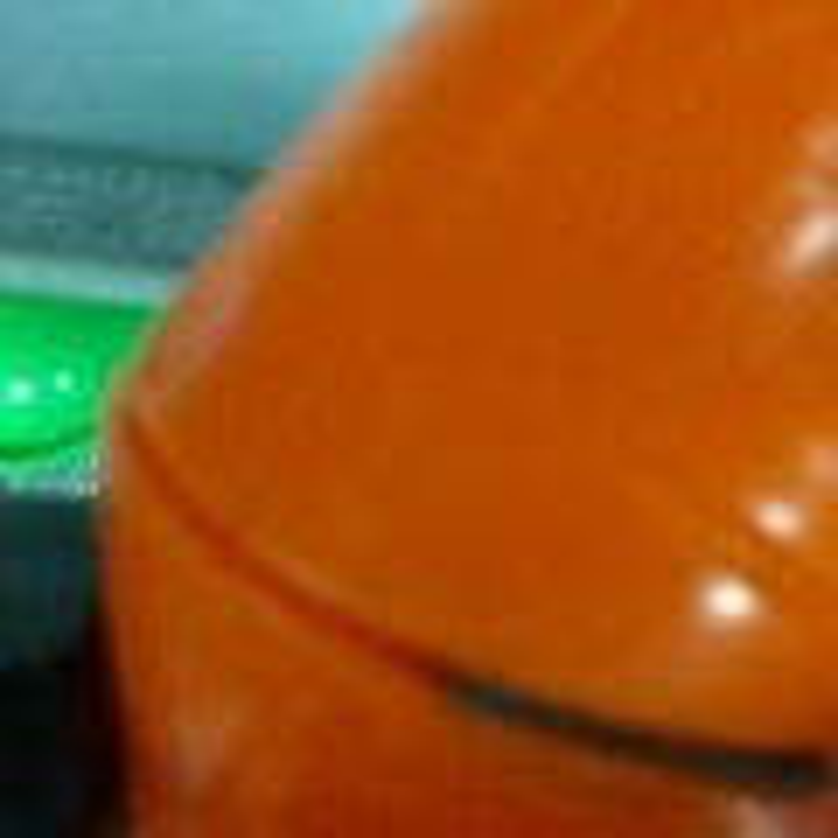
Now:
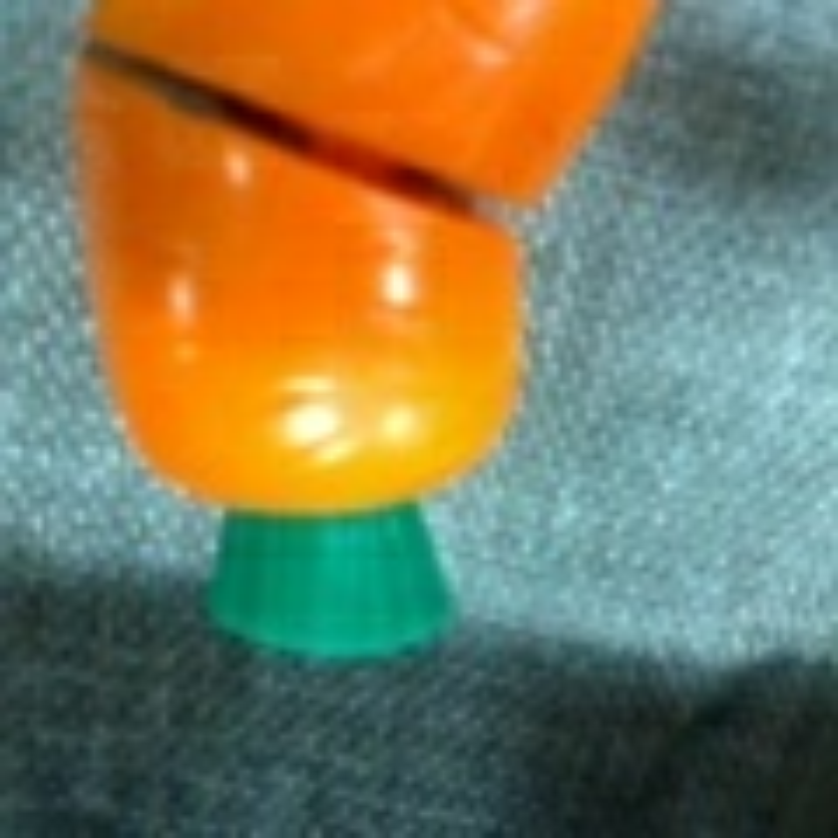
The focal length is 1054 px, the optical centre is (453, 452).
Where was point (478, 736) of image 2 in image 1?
out of view
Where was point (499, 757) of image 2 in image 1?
out of view
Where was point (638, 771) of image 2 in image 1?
out of view
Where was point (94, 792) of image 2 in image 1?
out of view
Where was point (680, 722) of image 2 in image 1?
out of view
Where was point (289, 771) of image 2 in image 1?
out of view
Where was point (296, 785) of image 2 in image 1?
out of view
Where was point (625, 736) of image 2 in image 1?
out of view
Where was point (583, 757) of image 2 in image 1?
out of view
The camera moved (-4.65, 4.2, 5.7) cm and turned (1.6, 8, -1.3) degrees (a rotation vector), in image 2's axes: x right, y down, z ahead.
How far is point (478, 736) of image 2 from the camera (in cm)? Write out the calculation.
Same point in image 1: out of view, so can't triangulate
Estimated depth ≈ 11.8 cm
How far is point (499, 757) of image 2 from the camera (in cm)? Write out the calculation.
Same point in image 1: out of view, so can't triangulate
Estimated depth ≈ 11.9 cm
